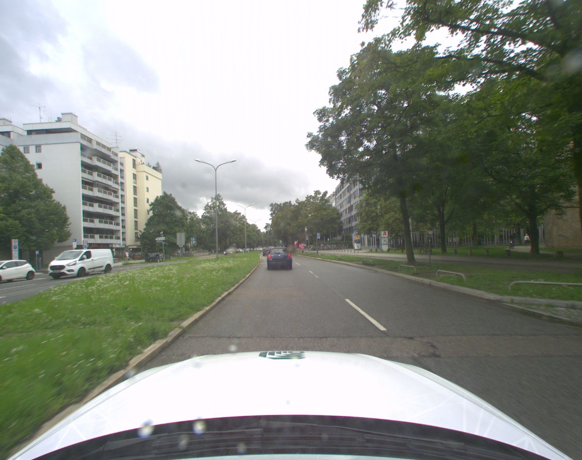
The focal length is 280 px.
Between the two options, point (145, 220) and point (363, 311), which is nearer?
point (363, 311)

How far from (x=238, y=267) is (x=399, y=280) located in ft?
32.1

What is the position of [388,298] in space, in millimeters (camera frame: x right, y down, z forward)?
(2780, 1954, 8077)

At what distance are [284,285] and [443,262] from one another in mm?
11856

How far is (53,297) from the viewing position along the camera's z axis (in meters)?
7.99

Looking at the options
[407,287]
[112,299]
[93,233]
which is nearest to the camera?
[112,299]

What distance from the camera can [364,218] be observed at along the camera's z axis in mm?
55616

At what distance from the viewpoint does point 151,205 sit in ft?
208

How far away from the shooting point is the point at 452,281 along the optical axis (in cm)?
985

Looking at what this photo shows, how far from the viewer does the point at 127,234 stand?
6264 centimetres

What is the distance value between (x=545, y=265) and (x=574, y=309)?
337 inches

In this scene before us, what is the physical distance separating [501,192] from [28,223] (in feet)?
182

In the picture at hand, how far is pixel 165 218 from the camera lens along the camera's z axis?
211ft

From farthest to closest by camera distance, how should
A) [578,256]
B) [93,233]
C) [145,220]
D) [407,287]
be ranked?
[145,220] > [93,233] > [578,256] > [407,287]

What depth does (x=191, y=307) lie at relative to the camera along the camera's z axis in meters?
6.18

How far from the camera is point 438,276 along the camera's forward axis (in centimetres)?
1115

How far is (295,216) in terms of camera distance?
52.7m

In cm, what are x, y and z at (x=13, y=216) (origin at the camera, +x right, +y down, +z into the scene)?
(-3708, -182, 3564)

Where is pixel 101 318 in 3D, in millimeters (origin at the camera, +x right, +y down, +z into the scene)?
(-3857, 1776, 5389)

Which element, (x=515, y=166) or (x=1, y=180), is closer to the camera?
(x=515, y=166)

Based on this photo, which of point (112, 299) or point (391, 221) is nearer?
point (112, 299)

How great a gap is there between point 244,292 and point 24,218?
43.2 m

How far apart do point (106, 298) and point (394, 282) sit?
32.7 feet
